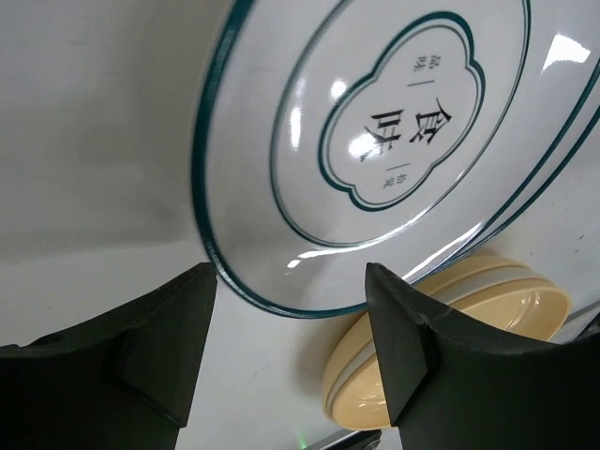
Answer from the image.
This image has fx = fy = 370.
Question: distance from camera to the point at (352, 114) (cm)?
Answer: Roughly 14.2 centimeters.

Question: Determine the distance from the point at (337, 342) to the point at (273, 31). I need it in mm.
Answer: Somewhere around 219 millimeters.

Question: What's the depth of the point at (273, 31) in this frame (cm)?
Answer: 11.1 centimeters.

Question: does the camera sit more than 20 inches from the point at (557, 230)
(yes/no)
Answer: No

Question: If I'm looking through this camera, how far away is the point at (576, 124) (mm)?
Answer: Around 213 millimeters.

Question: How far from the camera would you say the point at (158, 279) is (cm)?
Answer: The point at (158, 279) sits about 16.1 centimeters away.

